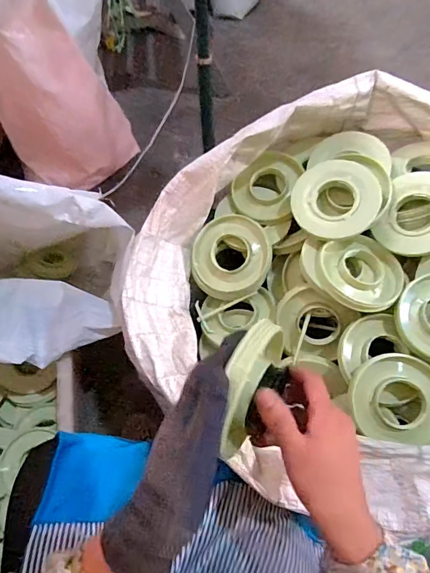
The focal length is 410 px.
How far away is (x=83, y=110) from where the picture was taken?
1123mm

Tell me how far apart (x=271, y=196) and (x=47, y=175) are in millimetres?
867

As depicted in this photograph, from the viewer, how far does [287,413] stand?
1.086 feet

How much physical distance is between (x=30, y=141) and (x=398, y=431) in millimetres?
1203

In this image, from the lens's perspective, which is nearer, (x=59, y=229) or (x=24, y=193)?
(x=24, y=193)

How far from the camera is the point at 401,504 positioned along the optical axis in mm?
456

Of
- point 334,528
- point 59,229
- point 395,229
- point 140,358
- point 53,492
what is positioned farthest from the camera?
point 59,229

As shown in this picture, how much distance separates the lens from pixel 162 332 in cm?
62.1

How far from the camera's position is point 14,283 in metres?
0.818

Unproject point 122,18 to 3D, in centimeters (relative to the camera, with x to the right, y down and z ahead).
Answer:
(-33.5, -97.3, 147.7)

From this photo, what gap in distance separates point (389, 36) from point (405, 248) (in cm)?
194.7

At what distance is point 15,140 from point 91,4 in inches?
19.78

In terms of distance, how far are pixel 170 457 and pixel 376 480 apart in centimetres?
30.9

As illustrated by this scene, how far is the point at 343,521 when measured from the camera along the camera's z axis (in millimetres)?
306

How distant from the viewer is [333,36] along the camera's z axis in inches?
81.75

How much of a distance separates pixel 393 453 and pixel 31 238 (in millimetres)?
924

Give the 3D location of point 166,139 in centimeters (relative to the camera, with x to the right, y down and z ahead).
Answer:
(-18.2, -55.5, 153.4)

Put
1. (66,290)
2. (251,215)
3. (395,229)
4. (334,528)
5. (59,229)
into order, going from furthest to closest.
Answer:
(59,229) > (66,290) > (251,215) > (395,229) > (334,528)

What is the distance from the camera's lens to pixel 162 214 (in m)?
0.642

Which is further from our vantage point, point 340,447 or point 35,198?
point 35,198

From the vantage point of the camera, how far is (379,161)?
67.2cm

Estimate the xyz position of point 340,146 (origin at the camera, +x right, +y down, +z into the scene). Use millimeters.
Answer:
(215, -239, 695)

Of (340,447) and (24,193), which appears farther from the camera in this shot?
(24,193)
